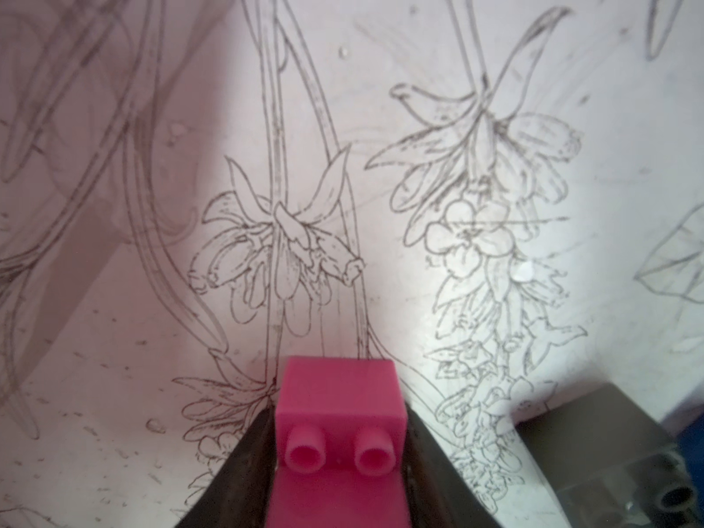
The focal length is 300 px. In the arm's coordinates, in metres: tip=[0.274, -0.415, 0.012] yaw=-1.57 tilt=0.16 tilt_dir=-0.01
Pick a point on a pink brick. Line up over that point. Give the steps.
Pink brick: pixel (338, 392)
Where the gripper would land: (340, 426)
Gap right in the picture ≈ 0.000 m
Gap up in the picture ≈ 0.022 m
Picture right, in the arm's axes = (cos(yaw), sin(yaw)) = (cos(-1.57), sin(-1.57)) = (0.001, -1.000)
Picture up, in the arm's axes = (-sin(yaw), cos(yaw)) = (1.000, 0.001)
Move = gap right × picture right + gap up × picture up = 0.000 × (0.001, -1.000) + 0.022 × (1.000, 0.001) = (0.022, 0.000) m
New position = tip + move = (0.274, -0.415) + (0.022, 0.000) = (0.296, -0.415) m
Distance to move = √(0.022² + 0.000²) = 0.022 m
Lined up before the move (within 0.02 m)? 0.022 ≥ 0.02, so no
